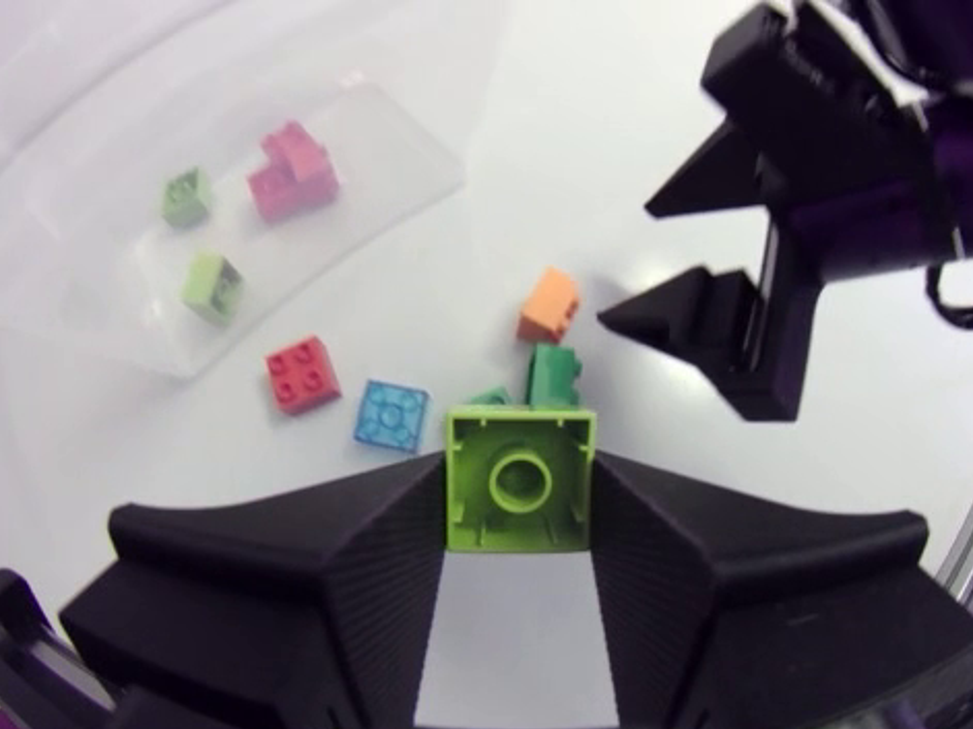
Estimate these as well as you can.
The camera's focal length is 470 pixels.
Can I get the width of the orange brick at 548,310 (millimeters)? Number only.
25
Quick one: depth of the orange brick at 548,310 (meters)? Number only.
0.233
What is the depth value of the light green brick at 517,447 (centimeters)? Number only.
9.8
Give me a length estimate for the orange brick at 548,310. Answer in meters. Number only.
0.037
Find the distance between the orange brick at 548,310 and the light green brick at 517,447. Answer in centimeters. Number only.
14.1
